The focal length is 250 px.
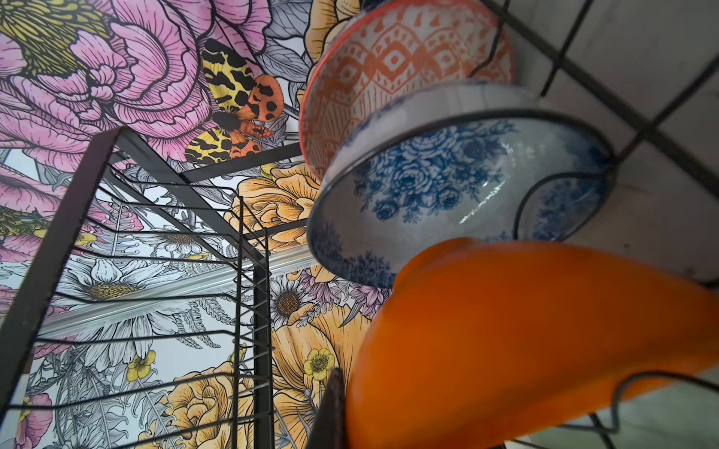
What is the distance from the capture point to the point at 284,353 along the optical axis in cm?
54.7

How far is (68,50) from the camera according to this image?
0.666 feet

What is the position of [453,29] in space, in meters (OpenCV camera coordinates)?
(0.044, -0.083, 0.109)

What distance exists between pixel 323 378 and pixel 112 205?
0.45m

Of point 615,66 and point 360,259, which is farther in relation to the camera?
point 360,259

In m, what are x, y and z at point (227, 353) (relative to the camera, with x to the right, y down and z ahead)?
(-0.280, 0.247, 0.561)

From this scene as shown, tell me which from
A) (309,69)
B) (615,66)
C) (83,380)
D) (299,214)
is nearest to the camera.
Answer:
(615,66)

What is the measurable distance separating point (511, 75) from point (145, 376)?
791mm

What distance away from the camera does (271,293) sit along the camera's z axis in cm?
60.0

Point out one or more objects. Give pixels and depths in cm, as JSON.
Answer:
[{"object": "orange-white bowl", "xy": [388, 65], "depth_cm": 11.4}]

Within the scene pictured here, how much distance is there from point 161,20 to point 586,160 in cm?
29.1

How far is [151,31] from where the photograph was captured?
0.669 ft

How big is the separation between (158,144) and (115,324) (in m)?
0.57

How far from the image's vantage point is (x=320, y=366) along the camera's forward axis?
1.737 feet

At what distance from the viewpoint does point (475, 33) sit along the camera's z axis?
112 millimetres

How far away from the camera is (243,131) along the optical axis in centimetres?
30.1

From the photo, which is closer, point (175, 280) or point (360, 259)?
point (360, 259)

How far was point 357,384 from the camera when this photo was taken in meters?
0.07
